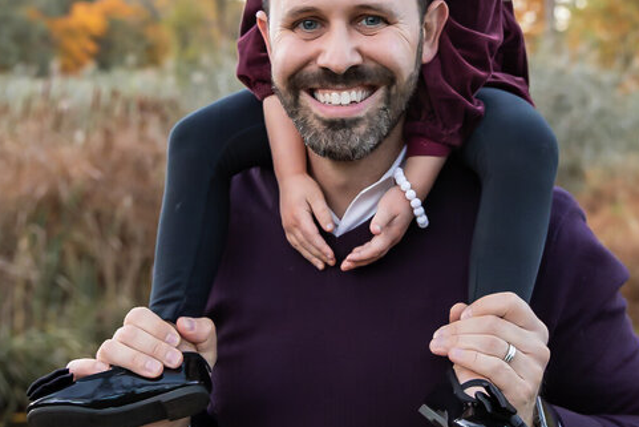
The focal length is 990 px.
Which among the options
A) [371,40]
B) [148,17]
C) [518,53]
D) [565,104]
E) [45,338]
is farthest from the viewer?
[148,17]

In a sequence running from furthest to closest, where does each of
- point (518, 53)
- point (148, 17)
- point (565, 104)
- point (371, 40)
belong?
point (148, 17), point (565, 104), point (518, 53), point (371, 40)

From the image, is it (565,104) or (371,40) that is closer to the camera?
(371,40)

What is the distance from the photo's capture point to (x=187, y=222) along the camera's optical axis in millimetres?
1622

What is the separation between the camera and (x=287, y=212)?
61.9 inches

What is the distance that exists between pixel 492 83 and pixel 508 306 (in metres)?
0.61

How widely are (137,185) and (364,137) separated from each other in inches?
193

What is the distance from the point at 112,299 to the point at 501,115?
4.49 m

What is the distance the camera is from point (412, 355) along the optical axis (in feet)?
4.84

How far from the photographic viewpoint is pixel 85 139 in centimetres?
668

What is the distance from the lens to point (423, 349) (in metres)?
1.48

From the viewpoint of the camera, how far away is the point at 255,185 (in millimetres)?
1722

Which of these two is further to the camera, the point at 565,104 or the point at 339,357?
the point at 565,104

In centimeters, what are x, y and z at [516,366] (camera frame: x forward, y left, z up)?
(128, -25, -19)

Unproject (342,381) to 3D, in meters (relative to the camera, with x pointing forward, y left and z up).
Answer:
(1.48, -0.04, -0.24)

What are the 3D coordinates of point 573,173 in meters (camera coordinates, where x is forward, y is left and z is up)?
(8.34, -2.18, 0.34)

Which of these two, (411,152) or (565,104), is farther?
(565,104)

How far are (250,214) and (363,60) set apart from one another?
37cm

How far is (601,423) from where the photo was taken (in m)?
1.44

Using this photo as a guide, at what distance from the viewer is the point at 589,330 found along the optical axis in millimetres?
1542

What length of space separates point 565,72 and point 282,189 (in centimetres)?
807

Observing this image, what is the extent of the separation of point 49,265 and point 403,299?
4804mm

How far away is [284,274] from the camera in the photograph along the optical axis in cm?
158
